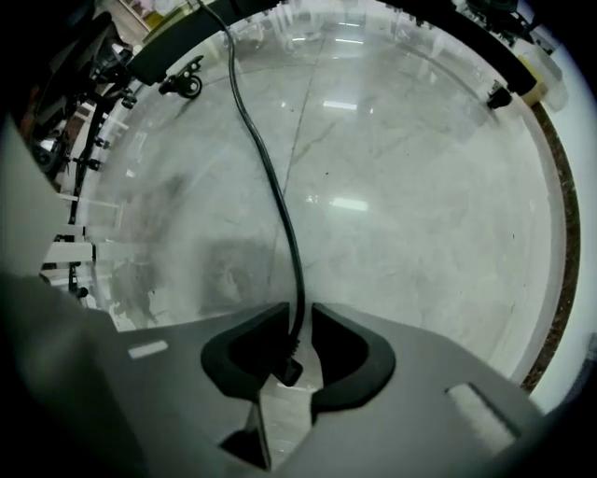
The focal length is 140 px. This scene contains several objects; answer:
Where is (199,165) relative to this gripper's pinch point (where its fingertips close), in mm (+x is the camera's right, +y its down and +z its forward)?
(-94, -122, 5)

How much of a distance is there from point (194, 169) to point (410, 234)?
0.201 meters

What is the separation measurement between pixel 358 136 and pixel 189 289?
196 mm

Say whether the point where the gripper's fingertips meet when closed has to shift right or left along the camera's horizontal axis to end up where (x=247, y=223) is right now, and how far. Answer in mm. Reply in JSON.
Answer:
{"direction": "left", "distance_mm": 34}

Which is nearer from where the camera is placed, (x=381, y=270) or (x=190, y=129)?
(x=381, y=270)

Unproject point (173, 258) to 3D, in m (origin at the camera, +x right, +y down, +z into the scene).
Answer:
(-0.127, 0.022, 0.109)

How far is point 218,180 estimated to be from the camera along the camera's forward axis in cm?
10.7

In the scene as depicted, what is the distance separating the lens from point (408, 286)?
88 mm

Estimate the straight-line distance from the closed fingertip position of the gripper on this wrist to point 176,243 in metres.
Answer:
0.123

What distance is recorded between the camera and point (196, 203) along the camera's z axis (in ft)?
0.356

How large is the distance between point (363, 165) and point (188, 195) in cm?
15.5

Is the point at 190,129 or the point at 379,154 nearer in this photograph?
the point at 379,154

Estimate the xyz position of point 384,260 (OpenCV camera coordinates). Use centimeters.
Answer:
(5.9, 1.8, 9.1)

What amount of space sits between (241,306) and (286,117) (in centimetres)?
16.8

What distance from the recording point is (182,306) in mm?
105

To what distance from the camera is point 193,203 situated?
10.9cm

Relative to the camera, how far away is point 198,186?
110mm

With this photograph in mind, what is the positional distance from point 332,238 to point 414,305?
8.7 cm

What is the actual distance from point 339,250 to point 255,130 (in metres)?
0.126

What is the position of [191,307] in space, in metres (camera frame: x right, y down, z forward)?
(-0.104, 0.068, 0.104)

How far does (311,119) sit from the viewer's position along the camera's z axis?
0.324 ft

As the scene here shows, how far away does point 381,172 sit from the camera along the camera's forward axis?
90mm

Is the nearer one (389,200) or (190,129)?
(389,200)

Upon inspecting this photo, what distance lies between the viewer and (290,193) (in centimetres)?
9.9
